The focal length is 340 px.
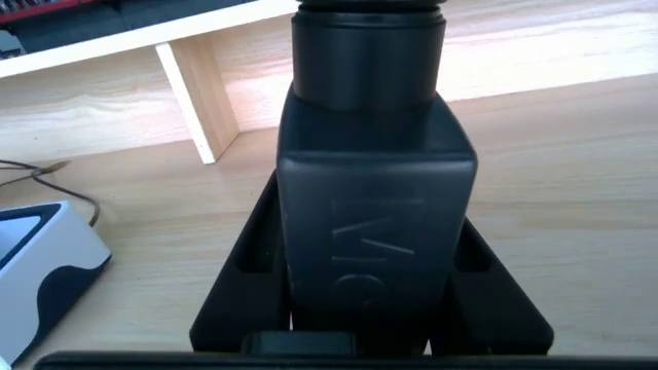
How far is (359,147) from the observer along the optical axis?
0.060 metres

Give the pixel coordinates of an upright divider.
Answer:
(195,98)

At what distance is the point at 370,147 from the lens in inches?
2.38

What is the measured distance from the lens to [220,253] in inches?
10.98

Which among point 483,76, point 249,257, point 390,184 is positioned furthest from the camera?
point 483,76

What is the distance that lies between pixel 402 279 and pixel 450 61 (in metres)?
0.422

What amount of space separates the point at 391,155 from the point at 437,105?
22mm

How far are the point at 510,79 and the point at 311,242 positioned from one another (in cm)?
45.9

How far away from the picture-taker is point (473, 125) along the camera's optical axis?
0.362 m

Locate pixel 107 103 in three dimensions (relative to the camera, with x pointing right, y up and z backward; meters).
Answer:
(-0.322, 0.123, -0.485)

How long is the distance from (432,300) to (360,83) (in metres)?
0.051

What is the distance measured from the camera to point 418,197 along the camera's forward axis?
0.203ft

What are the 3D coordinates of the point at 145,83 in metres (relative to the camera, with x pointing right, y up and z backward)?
(-0.250, 0.142, -0.456)

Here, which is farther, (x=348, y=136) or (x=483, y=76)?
(x=483, y=76)

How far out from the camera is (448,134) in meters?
0.064

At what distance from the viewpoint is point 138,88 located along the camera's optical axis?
46.3cm

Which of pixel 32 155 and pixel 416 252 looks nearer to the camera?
pixel 416 252

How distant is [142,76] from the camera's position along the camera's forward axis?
1.477 ft
